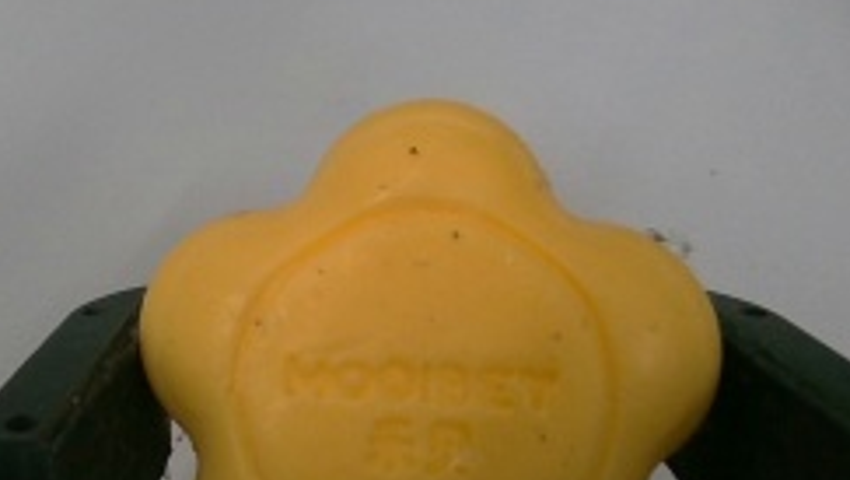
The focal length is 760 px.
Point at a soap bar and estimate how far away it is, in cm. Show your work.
Pixel: (431, 345)
Edges: (149, 300), (646, 478)
Size in pixels = sqrt((646 - 149)**2 + (478 - 300)**2) = 528 px
True size ~ 5.0 cm
Distance = focal length * true size / size in pixels = 760 * 5.0 / 528 = 7.2 cm
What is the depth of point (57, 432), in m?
0.07
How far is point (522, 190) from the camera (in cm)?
7.3
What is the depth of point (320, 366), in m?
0.07
